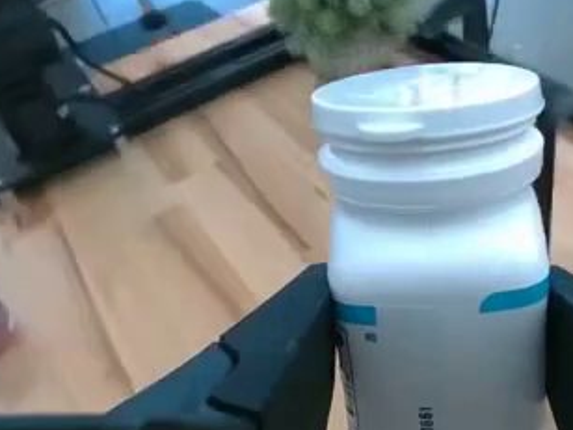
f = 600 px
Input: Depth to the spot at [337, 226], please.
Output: Somewhere near 9.8 centimetres.
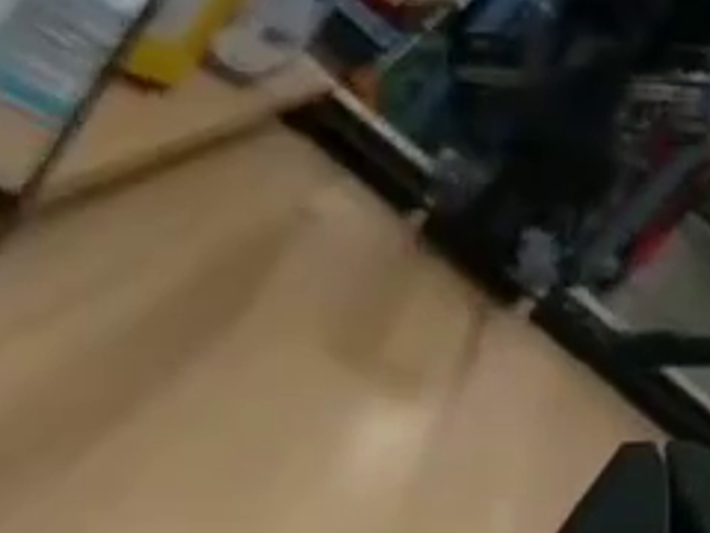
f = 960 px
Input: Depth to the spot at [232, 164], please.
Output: Somewhere near 62.2 centimetres.
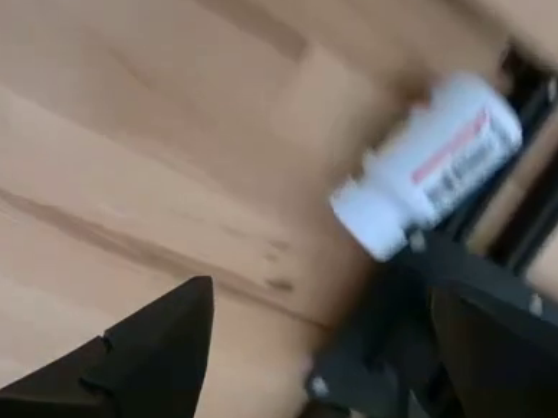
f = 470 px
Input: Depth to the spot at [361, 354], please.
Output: Somewhere near 28.1 centimetres.
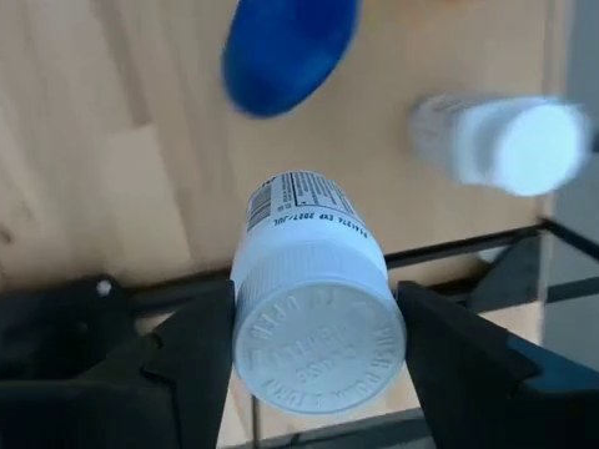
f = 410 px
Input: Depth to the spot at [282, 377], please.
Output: Somewhere near 10.2 centimetres.
